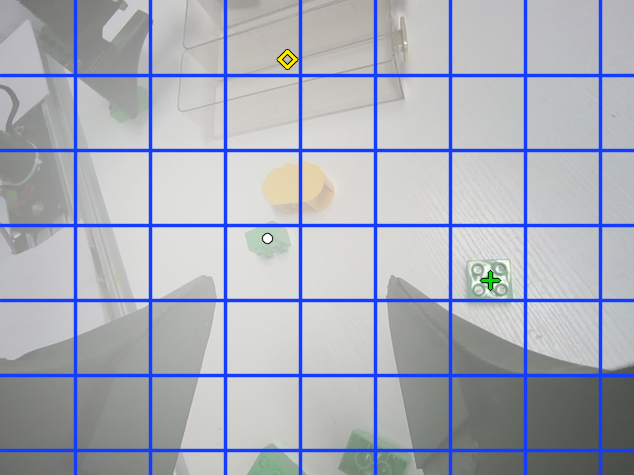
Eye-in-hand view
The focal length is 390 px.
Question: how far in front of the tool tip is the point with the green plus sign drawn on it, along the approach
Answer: 8.4cm

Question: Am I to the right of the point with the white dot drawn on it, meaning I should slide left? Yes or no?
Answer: Yes

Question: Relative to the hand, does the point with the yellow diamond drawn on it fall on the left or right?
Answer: Left

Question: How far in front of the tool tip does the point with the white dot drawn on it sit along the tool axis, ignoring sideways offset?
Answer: 14.9cm

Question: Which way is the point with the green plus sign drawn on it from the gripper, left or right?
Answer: Right

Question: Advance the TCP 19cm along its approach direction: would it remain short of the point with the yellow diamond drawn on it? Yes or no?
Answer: Yes

